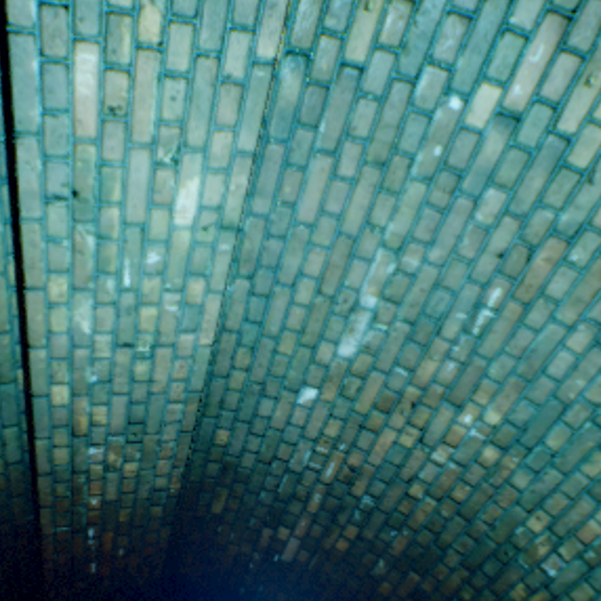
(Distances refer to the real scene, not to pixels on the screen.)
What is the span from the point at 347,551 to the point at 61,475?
6.03 ft

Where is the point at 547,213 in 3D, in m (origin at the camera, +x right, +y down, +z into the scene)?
(0.89, -0.28, 2.64)

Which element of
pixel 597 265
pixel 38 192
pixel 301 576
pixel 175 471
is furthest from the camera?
pixel 301 576

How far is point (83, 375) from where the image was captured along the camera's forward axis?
2987mm

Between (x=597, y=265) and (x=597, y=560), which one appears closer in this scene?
(x=597, y=265)

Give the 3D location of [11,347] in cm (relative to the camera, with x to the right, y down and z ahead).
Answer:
(-127, 22, 290)

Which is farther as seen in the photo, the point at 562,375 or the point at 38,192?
the point at 562,375

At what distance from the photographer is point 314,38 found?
2.44 meters

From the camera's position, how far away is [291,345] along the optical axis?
3256mm

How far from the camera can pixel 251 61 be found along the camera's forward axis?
2.33 metres

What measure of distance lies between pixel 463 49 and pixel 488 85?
0.14 m

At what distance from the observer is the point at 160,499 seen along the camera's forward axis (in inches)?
150

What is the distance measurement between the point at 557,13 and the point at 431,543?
2.59 metres

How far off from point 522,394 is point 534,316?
1.26ft

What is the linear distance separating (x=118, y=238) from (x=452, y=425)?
1.78 m

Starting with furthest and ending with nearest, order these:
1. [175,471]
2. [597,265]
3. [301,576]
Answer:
[301,576]
[175,471]
[597,265]

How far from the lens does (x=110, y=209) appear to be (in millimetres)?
2507

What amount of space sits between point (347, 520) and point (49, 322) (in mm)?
2156

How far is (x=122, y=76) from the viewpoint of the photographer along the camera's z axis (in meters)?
2.24

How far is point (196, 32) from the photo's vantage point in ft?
7.31

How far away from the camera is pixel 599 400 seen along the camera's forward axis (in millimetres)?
2817

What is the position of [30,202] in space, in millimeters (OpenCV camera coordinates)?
(-944, -318, 2404)

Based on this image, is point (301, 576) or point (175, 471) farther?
point (301, 576)
